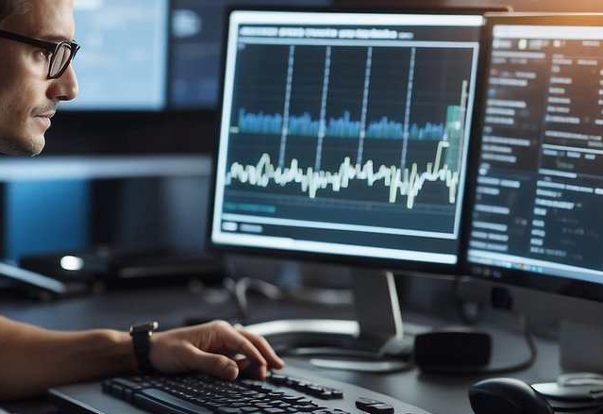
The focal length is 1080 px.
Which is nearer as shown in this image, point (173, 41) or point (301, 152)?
point (301, 152)

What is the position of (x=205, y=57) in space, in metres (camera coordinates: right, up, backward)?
(-0.25, 0.38, -2.76)

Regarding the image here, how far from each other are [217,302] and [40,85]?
0.79 meters

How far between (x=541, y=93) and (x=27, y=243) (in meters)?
1.80

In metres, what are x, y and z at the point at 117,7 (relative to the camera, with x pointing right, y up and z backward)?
(-0.44, 0.48, -2.55)

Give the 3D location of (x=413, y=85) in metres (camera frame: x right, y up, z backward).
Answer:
(0.15, 0.17, -1.50)

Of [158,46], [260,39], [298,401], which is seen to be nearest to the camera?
[298,401]

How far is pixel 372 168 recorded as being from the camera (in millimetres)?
1528

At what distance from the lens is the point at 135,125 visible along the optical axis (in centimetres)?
283

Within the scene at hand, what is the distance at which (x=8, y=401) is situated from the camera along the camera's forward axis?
4.20ft

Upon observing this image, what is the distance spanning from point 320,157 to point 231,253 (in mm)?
192

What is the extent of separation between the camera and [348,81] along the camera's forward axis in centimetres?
154

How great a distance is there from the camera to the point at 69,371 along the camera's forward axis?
1299 millimetres

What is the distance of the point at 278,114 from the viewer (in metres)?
1.58

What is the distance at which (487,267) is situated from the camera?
56.4 inches

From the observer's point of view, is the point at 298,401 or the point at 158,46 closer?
the point at 298,401

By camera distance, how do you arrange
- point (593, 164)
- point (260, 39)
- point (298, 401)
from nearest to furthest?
point (298, 401)
point (593, 164)
point (260, 39)

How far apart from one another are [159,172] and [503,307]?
1400 mm

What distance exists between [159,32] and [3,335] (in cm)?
144

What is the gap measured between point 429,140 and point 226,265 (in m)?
0.71

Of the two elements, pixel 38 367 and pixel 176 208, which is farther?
pixel 176 208

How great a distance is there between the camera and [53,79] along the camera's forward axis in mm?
1203

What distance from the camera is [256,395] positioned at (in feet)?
3.80
